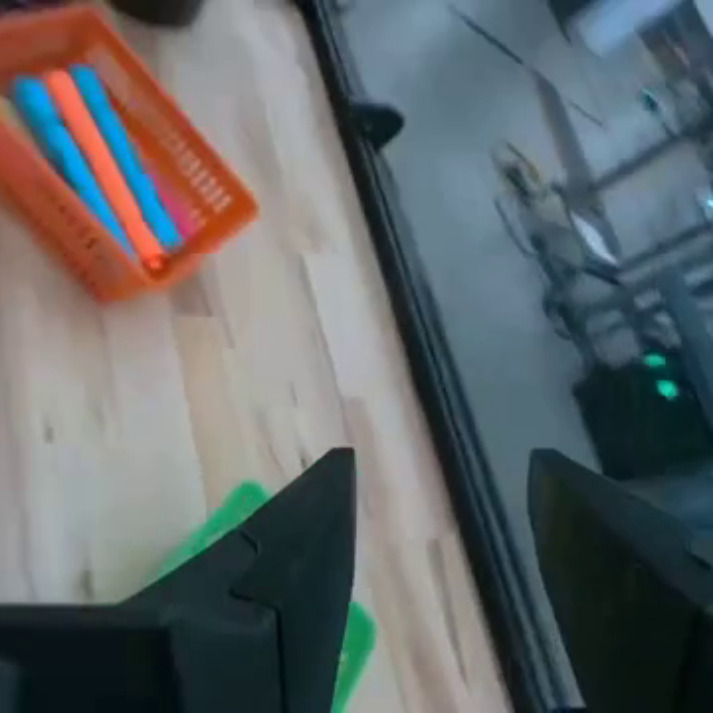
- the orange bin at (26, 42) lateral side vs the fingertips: left
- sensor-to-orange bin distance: 0.349 m
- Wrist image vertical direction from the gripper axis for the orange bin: up
